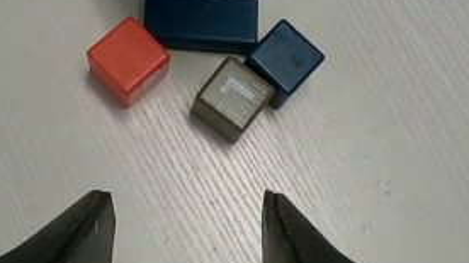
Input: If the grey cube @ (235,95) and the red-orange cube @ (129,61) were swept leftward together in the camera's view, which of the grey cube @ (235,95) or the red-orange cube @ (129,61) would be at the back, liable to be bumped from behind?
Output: the grey cube
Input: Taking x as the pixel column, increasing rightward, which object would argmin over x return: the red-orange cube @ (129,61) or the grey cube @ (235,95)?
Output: the red-orange cube
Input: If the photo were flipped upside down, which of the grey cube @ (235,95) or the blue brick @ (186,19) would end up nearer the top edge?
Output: the grey cube
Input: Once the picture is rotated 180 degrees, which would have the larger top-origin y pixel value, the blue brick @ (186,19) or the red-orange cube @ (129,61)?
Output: the blue brick
